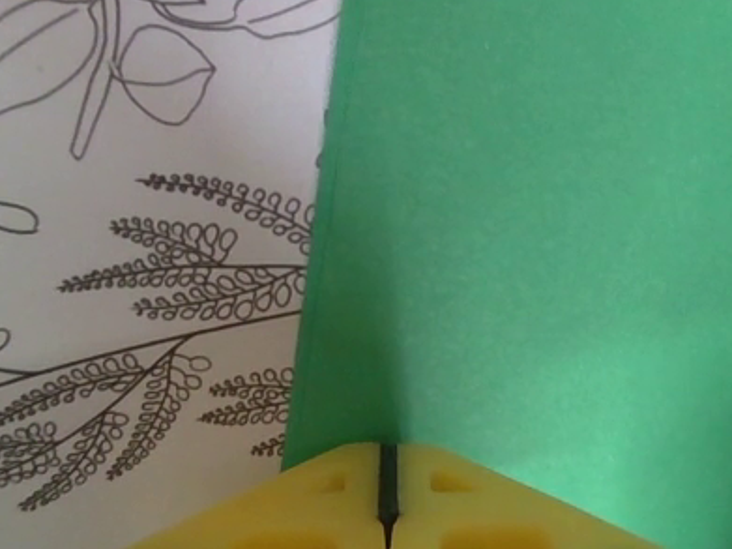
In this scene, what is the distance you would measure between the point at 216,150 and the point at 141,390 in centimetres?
2.8

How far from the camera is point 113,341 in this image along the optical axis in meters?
0.08

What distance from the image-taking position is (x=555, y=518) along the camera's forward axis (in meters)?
0.07

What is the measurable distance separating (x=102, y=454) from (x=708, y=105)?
0.09m

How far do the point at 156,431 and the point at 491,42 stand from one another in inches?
2.30

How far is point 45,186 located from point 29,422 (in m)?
0.03

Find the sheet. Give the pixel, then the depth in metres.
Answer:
(611, 137), 0.091 metres

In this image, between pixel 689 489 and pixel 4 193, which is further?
pixel 689 489

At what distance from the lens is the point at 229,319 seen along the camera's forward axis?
0.08 metres

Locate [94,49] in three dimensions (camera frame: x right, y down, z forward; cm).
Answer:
(-2.6, -2.2, 6.9)

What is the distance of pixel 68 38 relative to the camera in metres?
0.07

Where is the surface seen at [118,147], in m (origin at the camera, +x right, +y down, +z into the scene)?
(-0.025, -0.013, 0.072)

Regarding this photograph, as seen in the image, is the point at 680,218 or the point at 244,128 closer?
the point at 244,128

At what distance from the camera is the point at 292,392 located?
8.9 centimetres

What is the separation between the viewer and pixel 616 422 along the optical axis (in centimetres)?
10.8

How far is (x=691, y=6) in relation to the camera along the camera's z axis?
0.288ft

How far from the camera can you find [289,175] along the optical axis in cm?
7.9
